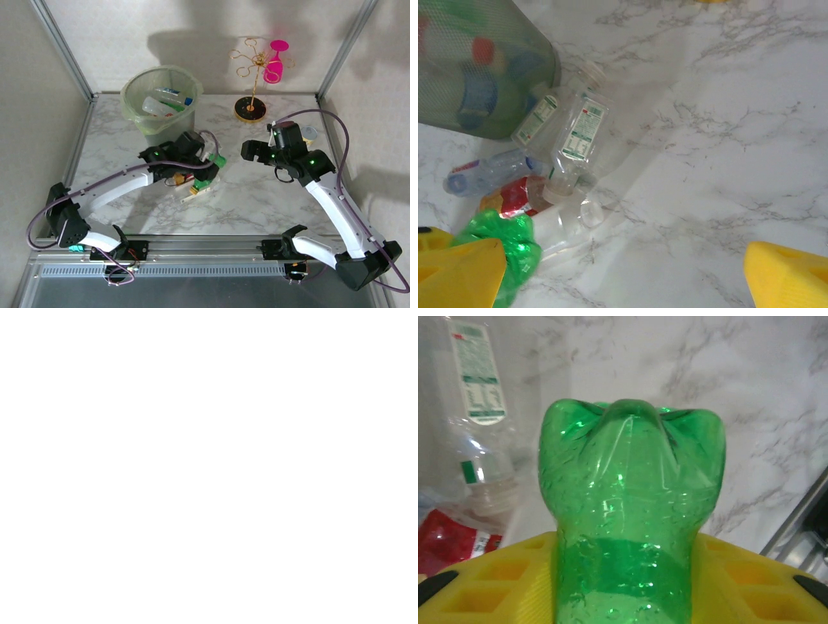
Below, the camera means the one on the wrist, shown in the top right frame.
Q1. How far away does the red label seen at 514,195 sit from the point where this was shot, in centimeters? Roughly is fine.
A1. 34 centimeters.

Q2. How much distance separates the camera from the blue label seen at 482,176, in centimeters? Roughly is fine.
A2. 39 centimeters.

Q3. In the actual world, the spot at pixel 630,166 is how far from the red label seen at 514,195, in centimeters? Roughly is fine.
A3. 16 centimeters.

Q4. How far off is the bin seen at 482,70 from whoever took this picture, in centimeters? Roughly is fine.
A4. 30 centimeters.

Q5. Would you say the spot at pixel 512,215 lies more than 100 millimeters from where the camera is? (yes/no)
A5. Yes.

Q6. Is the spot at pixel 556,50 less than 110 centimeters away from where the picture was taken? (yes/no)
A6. Yes.

